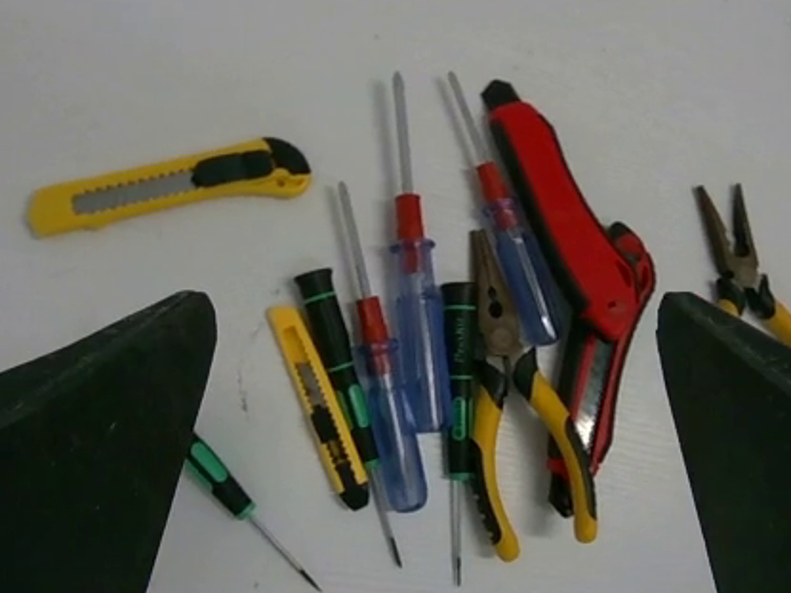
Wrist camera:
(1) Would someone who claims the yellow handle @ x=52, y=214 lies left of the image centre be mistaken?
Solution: no
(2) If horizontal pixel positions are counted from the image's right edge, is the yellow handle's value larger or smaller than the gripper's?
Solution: larger
